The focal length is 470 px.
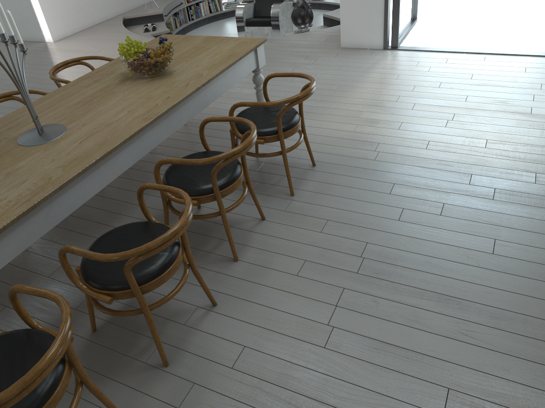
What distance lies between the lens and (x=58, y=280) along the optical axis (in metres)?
2.82

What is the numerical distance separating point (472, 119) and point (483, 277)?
1.85 metres

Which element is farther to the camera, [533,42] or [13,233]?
[533,42]

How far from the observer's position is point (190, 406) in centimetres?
206

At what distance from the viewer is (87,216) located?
3.34m

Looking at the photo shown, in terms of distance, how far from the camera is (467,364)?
2.08m

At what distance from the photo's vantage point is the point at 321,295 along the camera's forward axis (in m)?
2.50

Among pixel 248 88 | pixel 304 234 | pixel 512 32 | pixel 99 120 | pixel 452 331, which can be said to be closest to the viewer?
pixel 452 331

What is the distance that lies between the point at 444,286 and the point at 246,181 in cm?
127

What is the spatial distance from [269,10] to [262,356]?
743cm

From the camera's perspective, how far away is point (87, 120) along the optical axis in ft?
9.00

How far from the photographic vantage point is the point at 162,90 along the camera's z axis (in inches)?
119

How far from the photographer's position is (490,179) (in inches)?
126

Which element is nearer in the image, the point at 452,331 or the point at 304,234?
the point at 452,331

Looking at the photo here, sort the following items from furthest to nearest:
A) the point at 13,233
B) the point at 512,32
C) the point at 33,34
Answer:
the point at 33,34, the point at 512,32, the point at 13,233

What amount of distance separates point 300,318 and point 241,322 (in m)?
0.30

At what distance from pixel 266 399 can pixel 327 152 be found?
211 cm

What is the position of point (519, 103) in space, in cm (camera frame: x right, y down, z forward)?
(212, -75, 406)

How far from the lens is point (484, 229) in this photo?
2790mm

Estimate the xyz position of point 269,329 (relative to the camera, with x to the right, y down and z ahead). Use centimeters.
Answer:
(-2, 70, 236)

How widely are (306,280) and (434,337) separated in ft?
2.35

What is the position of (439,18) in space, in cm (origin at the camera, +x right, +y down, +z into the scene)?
(223, -228, 628)

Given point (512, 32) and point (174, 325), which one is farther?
point (512, 32)
